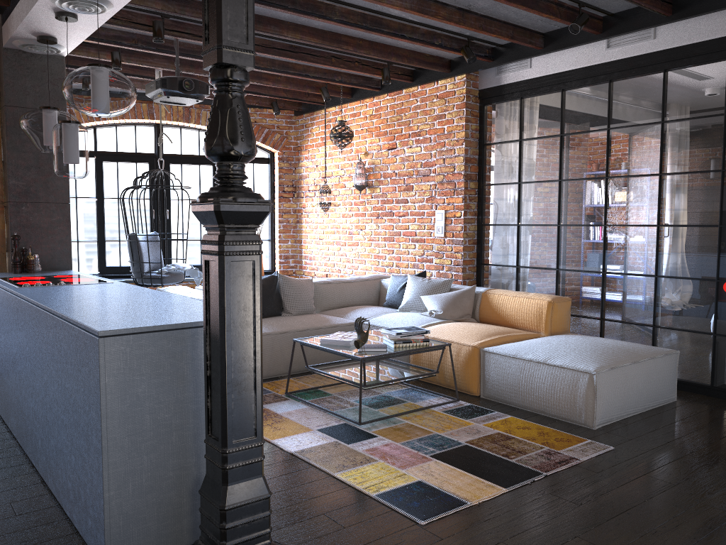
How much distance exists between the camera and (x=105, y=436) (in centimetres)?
210

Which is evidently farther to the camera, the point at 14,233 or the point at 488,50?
the point at 488,50

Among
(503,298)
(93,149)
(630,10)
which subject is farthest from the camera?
(93,149)

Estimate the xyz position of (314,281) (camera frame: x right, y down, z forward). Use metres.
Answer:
(-0.46, 0.05, 5.99)

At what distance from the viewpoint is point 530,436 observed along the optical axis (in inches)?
139

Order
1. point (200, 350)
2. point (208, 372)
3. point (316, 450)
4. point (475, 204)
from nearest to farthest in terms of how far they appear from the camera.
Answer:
point (208, 372) → point (200, 350) → point (316, 450) → point (475, 204)

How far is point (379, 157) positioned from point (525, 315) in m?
2.71

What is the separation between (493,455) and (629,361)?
125 centimetres

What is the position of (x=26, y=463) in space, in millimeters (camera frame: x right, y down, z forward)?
(-1680, 930, 3139)

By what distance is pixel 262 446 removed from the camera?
6.89 feet

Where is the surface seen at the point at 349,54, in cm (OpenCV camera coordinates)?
(-12, -199, 564)

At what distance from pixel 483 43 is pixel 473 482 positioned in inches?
152

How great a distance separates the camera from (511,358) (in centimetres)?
413

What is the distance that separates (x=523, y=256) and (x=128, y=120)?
4907 mm

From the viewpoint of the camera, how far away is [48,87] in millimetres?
4188

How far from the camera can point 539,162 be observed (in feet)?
17.9

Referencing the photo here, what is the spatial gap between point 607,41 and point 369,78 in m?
2.52

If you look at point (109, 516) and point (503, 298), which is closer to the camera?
point (109, 516)

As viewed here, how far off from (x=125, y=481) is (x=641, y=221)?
4.06 meters

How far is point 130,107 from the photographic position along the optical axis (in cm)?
333

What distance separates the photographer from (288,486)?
287cm

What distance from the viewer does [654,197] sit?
15.3ft

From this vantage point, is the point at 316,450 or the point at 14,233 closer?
the point at 316,450
